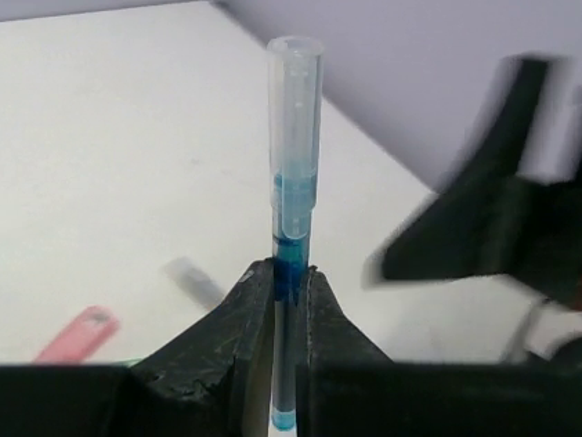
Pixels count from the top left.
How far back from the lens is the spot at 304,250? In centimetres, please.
about 13.5 cm
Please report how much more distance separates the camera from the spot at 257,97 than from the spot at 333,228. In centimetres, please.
about 13.0 cm
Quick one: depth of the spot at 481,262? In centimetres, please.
about 23.4 cm
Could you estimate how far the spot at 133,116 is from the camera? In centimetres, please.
about 64.4 cm
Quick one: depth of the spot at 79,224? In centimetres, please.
about 51.1 cm
